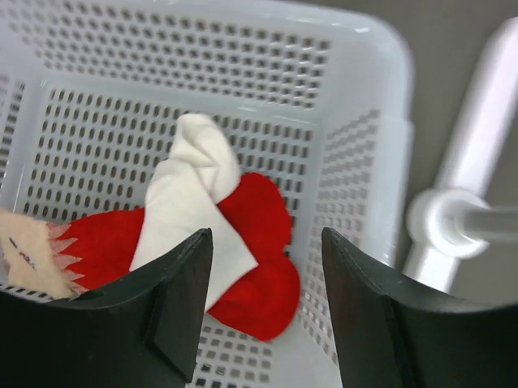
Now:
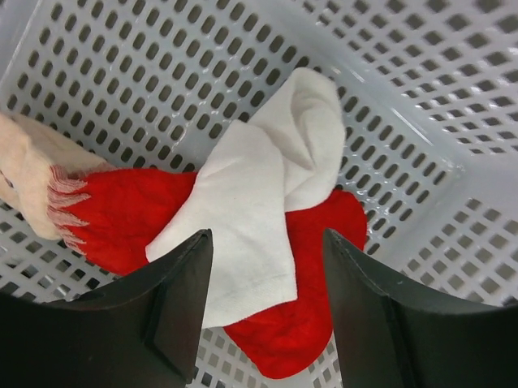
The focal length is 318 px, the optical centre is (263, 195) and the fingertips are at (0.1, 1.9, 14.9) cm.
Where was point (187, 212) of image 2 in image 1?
[147, 227]
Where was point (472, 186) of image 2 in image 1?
[325, 127]
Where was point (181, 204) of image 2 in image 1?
[141, 225]
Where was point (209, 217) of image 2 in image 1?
[163, 224]
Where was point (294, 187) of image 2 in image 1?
[209, 181]
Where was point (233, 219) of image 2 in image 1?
[180, 220]
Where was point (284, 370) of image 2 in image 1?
[274, 328]
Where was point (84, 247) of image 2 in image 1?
[85, 280]
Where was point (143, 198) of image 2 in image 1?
[113, 229]
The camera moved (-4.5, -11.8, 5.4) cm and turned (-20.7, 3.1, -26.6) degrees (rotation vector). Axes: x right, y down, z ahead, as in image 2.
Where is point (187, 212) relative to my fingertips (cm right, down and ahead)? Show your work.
Same point in image 1: (147, 227)
Lens distortion: small
Without the rotation = (147, 227) rotated by (20.7, -3.1, 26.6) degrees = (145, 48)
Disparity in y = 48 - 212 = -164 px
Pixels from centre = 48 - 195 = -147 px
Depth = (focal length * move down - pixels from centre * move ahead) / disparity = (318 * (-11.8) - (-147) * 5.4) / (-164) = (-3752.4 - (-793.8)) / (-164) = -2958.6 / (-164) = 18.0 cm
Right of the camera = (x - centre x) * depth / focal length = (187 - 263) * 18.0 / 318 = -4.3 cm
Down from the camera = (y - centre y) * depth / focal length = (212 - 195) * 18.0 / 318 = 1.0 cm
Offset = (right, down, depth) - fingertips = (-4.3, 1.0, 18.0) - (0.1, 1.9, 14.9) = (-4.4, -0.9, 3.1) cm
Would closing now pinch that exact spot? no
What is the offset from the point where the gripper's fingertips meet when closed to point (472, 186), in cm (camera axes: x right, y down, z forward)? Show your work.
Same point in image 1: (325, 127)
Lens distortion: small
Without the rotation = (325, 127) rotated by (20.7, -3.1, 26.6) degrees = (370, 35)
Disparity in y = 35 - 186 = -151 px
Pixels from centre = 35 - 195 = -160 px
Depth = (focal length * move down - pixels from centre * move ahead) / disparity = (318 * (-11.8) - (-160) * 5.4) / (-151) = (-3752.4 - (-864)) / (-151) = -2888.4 / (-151) = 19.1 cm
Right of the camera: about 12.7 cm
Down from the camera: about -0.6 cm
Offset = (right, down, depth) - fingertips = (12.7, -0.6, 19.1) - (0.1, 1.9, 14.9) = (12.6, -2.5, 4.2) cm
Would closing now pinch that exact spot? no
